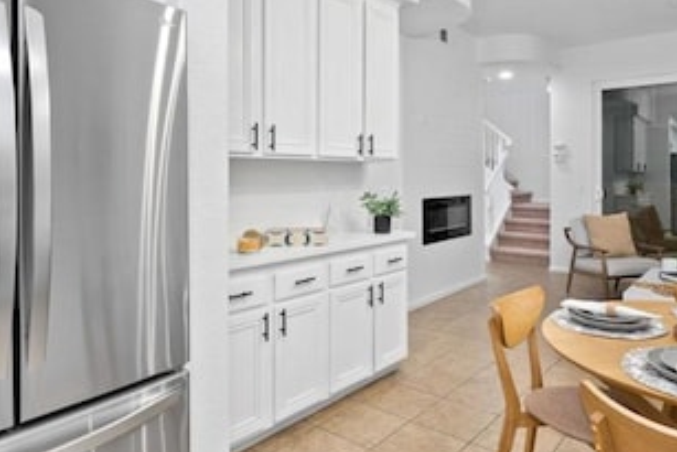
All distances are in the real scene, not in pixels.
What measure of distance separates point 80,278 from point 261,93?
5.10ft

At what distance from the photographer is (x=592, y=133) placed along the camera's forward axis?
6.45 m

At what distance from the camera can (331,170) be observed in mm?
3594

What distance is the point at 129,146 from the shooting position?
1.44 meters

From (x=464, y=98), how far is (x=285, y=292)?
395cm

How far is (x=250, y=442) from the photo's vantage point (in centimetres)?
263

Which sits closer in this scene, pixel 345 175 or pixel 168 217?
pixel 168 217

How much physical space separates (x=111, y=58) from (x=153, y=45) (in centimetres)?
13

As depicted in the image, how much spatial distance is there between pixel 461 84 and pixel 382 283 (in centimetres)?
331

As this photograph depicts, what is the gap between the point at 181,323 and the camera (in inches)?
64.6

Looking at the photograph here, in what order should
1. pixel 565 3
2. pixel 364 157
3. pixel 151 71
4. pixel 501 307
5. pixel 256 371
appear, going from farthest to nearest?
pixel 565 3 → pixel 364 157 → pixel 256 371 → pixel 501 307 → pixel 151 71

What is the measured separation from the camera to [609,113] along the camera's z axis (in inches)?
253

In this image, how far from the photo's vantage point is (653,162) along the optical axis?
6178mm

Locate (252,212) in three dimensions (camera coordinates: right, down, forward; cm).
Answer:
(-50, -10, 311)

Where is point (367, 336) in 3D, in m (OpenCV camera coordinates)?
(0.18, 0.64, 3.20)

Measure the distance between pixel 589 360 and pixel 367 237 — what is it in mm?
1850

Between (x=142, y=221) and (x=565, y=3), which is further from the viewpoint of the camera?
(x=565, y=3)

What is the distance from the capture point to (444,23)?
14.5 ft

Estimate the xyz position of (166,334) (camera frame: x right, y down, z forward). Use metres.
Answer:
(-0.50, 0.31, 1.59)

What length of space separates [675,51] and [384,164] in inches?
170

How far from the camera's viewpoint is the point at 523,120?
32.7 feet

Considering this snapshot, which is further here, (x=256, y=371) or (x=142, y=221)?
(x=256, y=371)

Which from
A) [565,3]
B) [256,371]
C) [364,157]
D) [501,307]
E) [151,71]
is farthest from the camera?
[565,3]
